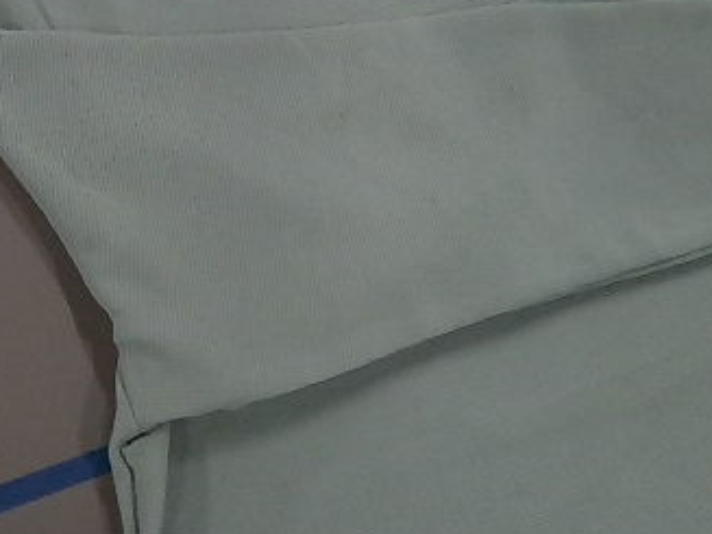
The surface at 160,460 appears at a camera distance of 39 centimeters.
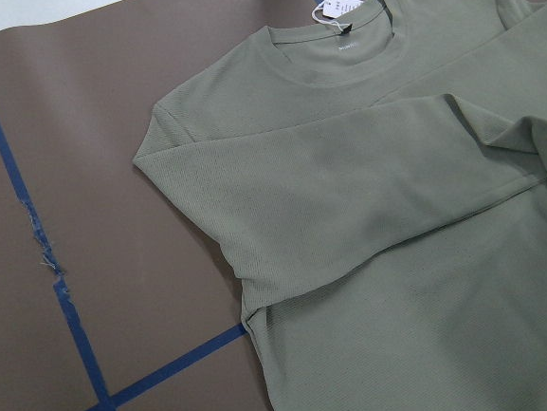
The surface at 72,375 appears at a camera distance of 35 centimeters.
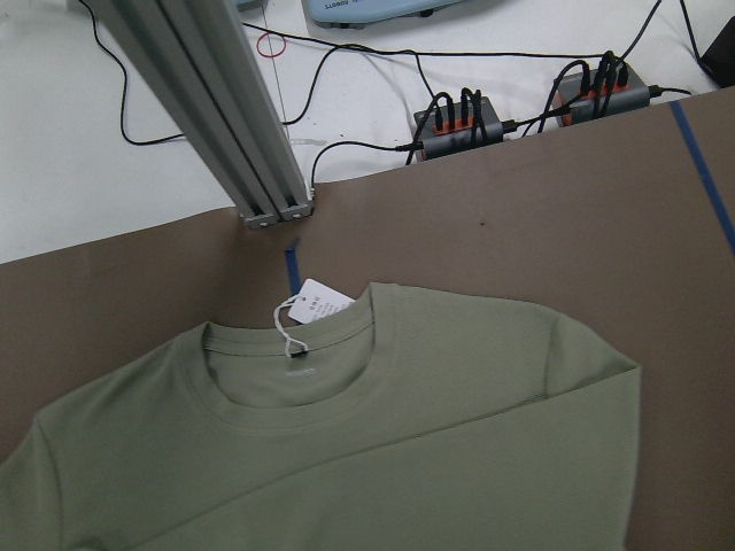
The surface at 341,354 appears at a camera distance of 48 centimeters.
